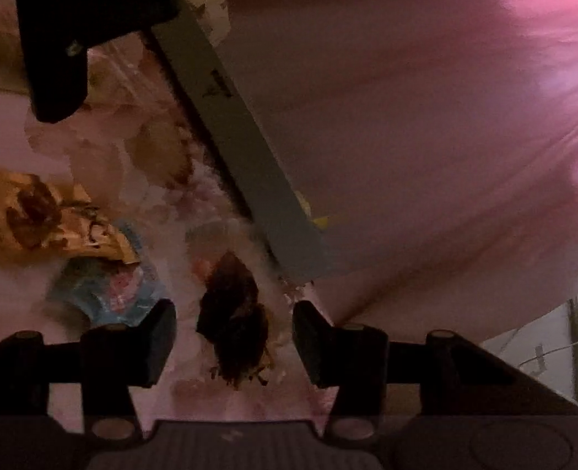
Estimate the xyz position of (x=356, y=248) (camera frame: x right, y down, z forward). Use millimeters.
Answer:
(112, 23, 666)

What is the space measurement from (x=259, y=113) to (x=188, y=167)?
295 millimetres

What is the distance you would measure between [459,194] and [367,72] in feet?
0.803

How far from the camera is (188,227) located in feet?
0.972

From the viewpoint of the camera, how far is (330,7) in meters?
0.533

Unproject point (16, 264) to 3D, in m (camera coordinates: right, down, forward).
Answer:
(-0.127, 0.016, 0.161)

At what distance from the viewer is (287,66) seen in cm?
54.5

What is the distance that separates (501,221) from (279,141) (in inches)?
17.08

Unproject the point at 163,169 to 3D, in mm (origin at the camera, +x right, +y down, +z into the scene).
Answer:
(-90, -47, 282)

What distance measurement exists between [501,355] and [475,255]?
12.34 inches

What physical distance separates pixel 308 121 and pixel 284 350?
350 millimetres

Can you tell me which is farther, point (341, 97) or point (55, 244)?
point (341, 97)

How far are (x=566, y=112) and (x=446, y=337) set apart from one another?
647 millimetres

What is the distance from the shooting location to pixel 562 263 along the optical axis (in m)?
0.628

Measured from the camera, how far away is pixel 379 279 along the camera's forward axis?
700 mm

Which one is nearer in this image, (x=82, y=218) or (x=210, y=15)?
(x=82, y=218)

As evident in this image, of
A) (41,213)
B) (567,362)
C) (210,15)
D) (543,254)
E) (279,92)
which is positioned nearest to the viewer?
(41,213)

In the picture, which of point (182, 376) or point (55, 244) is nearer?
point (55, 244)

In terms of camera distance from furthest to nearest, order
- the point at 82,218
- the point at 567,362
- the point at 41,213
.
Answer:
the point at 567,362 → the point at 82,218 → the point at 41,213

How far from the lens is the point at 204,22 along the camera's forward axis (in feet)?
1.021

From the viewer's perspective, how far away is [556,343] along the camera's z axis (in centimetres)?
81.4

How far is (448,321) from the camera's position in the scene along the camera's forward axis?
0.668 m

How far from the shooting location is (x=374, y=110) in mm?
562
